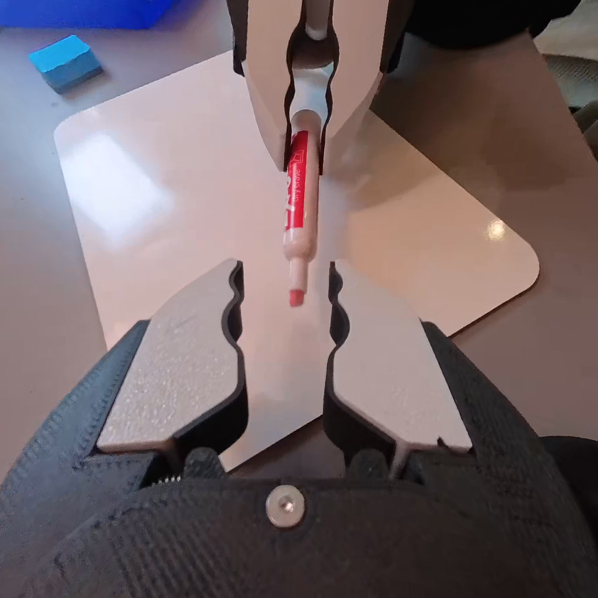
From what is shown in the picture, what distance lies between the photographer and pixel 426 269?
0.598 ft

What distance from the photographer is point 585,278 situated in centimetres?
17.3

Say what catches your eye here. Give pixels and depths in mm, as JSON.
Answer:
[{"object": "blue eraser", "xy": [65, 63], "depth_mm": 284}]

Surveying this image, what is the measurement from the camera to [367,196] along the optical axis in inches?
8.19

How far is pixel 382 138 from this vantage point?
0.754 feet

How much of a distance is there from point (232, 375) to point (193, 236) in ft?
0.500

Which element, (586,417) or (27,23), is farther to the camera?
(27,23)

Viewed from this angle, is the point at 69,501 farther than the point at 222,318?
No

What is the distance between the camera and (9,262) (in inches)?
8.30

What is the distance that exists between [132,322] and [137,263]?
1.61 inches

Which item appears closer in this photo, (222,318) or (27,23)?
(222,318)

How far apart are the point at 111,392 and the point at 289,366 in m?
0.102

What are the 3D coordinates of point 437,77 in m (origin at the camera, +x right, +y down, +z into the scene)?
(0.110, -0.179, 0.256)

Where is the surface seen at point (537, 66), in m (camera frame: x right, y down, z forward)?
(0.185, -0.182, 0.251)

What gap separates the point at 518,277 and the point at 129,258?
0.228 metres

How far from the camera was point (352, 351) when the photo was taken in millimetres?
84

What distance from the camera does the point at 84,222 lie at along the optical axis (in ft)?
0.721

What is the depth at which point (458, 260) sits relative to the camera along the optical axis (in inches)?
7.21
